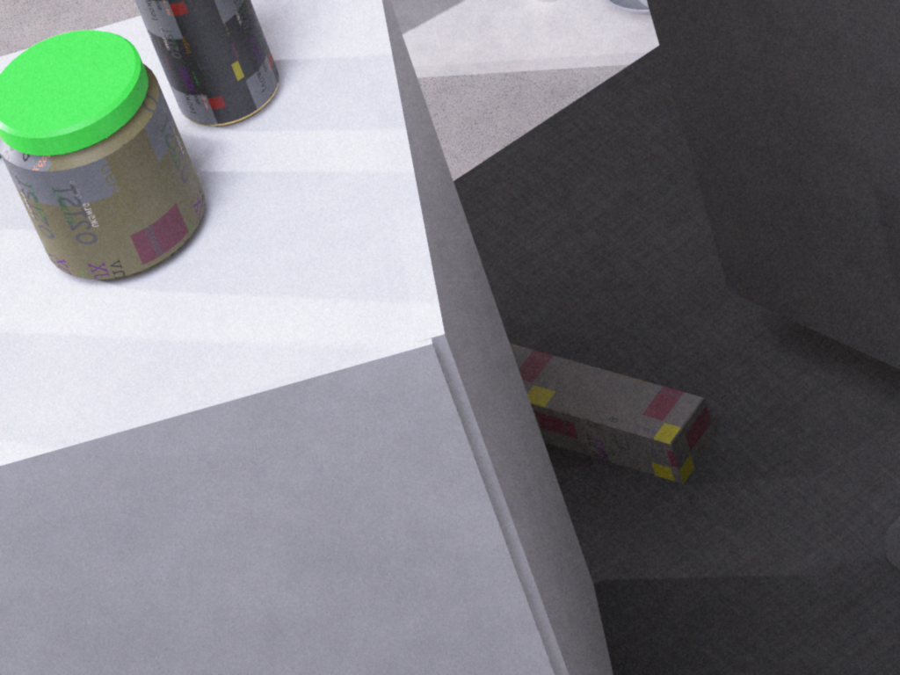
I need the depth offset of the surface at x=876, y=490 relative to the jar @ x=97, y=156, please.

53 centimetres.

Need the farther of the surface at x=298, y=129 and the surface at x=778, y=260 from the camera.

The surface at x=778, y=260.

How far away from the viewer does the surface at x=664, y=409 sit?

217 centimetres.

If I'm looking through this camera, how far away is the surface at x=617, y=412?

218 centimetres.

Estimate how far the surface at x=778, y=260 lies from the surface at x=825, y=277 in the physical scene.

4 centimetres.

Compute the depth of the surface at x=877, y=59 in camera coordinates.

187 centimetres.

